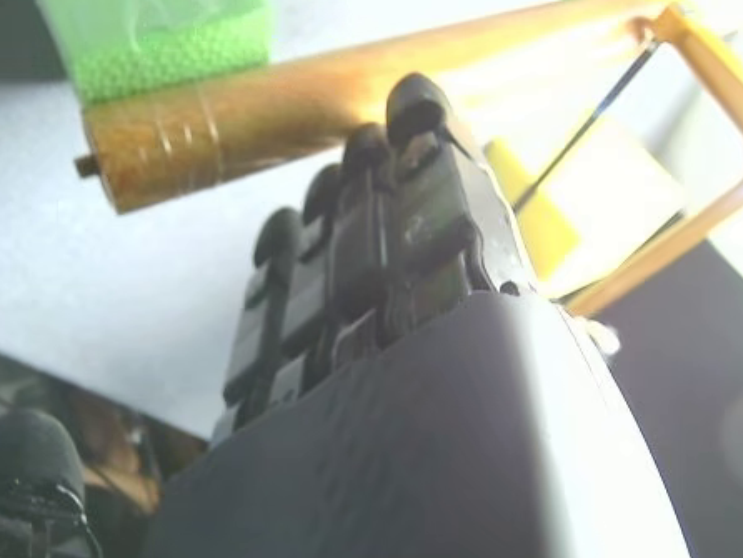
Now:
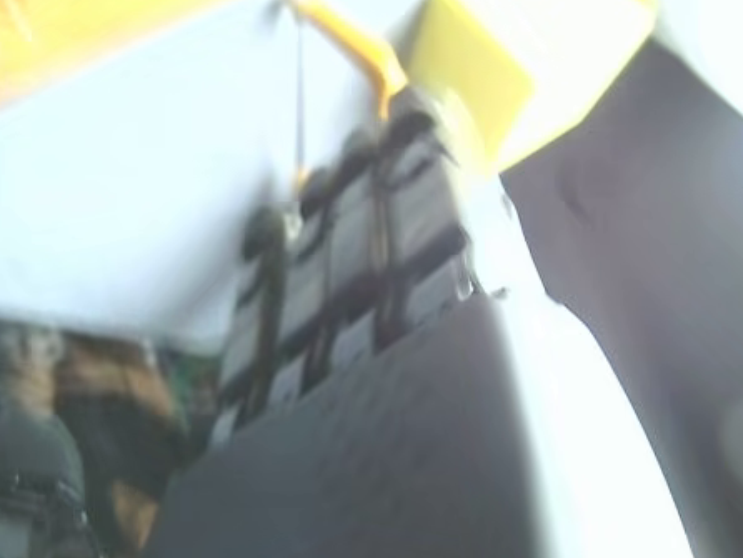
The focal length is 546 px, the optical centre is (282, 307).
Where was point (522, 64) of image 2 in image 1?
[567, 219]
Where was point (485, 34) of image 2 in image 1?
[535, 188]
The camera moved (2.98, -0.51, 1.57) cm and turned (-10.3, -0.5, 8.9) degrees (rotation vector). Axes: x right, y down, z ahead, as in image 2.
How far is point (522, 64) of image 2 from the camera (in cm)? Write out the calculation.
Match in image 1: (567, 219)
Lens distortion: small
With the camera's turn undone = (567, 219) rotated by (10.3, 0.5, -8.9) degrees = (563, 67)
Disparity in x = 563 - 522 = 41 px
Pixels from centre = 563 - 282 = 281 px
Depth = (focal length * move right - pixels from centre * move ahead) / disparity = (546 * 2.98 - 281 * 1.57) / 41 = (1627.08 - 441.17) / 41 = 1185.91 / 41 = 28.9 cm
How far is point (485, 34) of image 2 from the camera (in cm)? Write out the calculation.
Match in image 1: (535, 188)
Lens distortion: small
With the camera's turn undone = (535, 188) rotated by (10.3, 0.5, -8.9) degrees = (527, 37)
Disparity in x = 527 - 485 = 42 px
Pixels from centre = 527 - 282 = 245 px
Depth = (focal length * move right - pixels from centre * move ahead) / disparity = (546 * 2.98 - 245 * 1.57) / 42 = (1627.08 - 384.65) / 42 = 1242.43 / 42 = 29.6 cm
